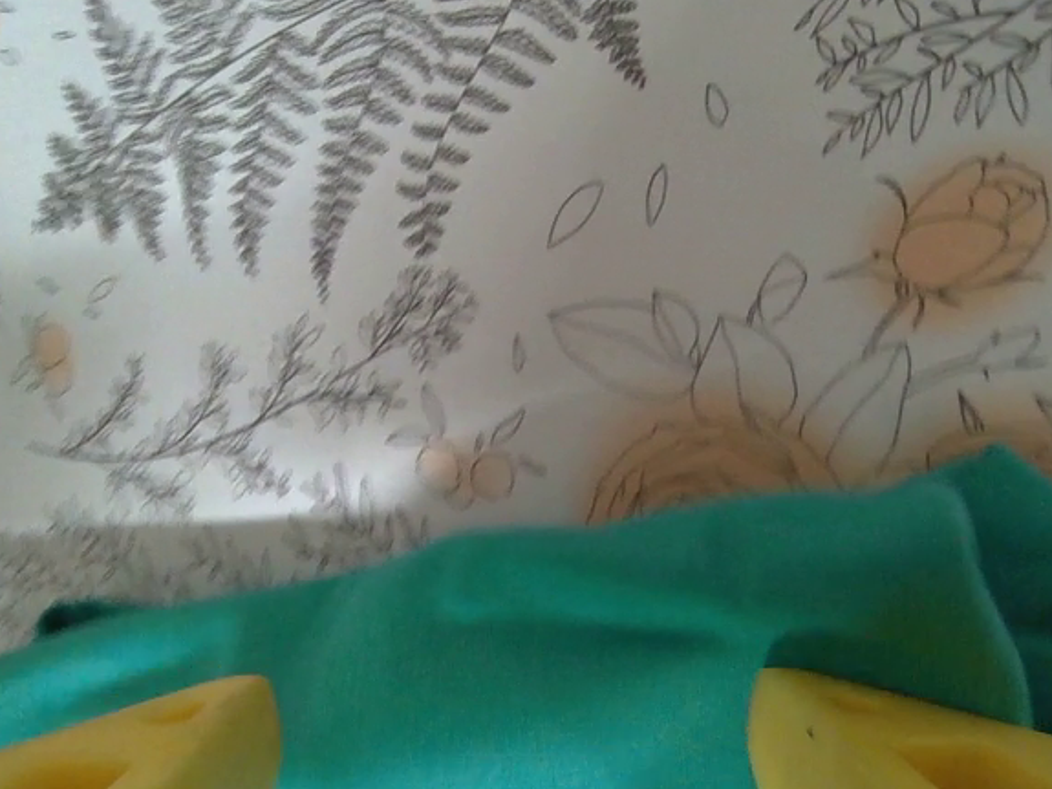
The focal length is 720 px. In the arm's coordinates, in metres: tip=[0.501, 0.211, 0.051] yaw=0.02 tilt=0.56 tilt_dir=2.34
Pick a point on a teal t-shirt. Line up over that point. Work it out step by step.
Teal t-shirt: at (505, 700)
Going straight down, the gripper lands at: (551, 667)
Error right in the picture ~ -0.007 m
Error up in the picture ~ -0.006 m
Picture right, in the arm's axes = (cos(yaw), sin(yaw)) = (cos(0.02), sin(0.02)) = (1.000, 0.020)
Picture up, in the arm's axes = (-sin(yaw), cos(yaw)) = (-0.020, 1.000)
Move = error right * picture right + error up * picture up = -0.007 * (1.000, 0.020) + (-0.006) * (-0.020, 1.000) = (-0.007, -0.006) m
New position = tip + move = (0.501, 0.211) + (-0.007, -0.006) = (0.494, 0.205) m
Distance to move = sqrt((-0.007)**2 + (-0.006)**2) = 0.009 m
Already lined up (within 0.02 m)? 0.009 < 0.02, so yes
